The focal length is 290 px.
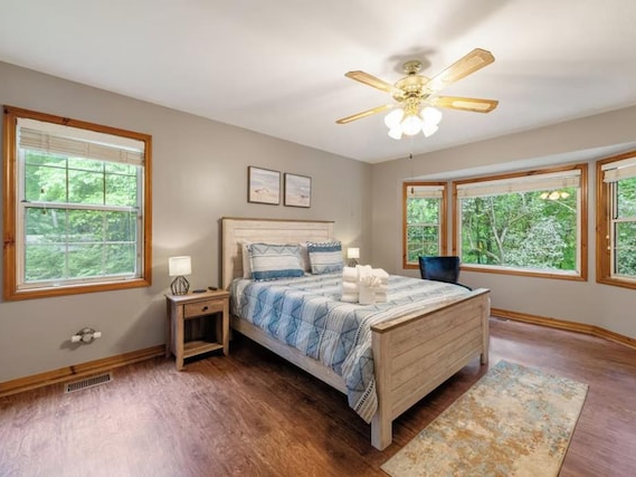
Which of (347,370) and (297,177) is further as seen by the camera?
(297,177)

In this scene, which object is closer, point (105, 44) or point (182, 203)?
point (105, 44)

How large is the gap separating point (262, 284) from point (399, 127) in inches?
76.4

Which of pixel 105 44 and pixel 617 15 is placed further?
pixel 105 44

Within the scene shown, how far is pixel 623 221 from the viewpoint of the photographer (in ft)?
10.5

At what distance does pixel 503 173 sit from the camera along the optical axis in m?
4.20

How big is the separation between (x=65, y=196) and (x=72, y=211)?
0.46 feet

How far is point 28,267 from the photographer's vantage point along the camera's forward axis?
255cm

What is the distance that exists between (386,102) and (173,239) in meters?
2.57

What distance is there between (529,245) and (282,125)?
3.84 metres

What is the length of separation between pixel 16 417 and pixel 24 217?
1474mm

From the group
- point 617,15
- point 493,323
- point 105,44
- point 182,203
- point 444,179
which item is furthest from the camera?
point 444,179

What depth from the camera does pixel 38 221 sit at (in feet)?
8.47

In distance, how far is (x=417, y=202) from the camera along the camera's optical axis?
16.3 feet

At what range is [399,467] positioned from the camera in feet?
5.10

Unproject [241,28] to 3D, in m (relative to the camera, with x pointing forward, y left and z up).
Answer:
(1.90, 0.48, 1.34)

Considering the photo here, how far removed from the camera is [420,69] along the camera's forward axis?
2.23 meters

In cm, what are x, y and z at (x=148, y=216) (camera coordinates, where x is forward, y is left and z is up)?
(299, 166, 22)

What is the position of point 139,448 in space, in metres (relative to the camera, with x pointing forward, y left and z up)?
(1.76, 1.03, -1.22)

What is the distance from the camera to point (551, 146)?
10.8 feet

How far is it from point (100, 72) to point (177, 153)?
883 mm

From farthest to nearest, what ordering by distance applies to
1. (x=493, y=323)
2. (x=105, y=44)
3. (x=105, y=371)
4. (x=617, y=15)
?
(x=493, y=323) > (x=105, y=371) > (x=105, y=44) > (x=617, y=15)

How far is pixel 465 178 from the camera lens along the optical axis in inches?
180
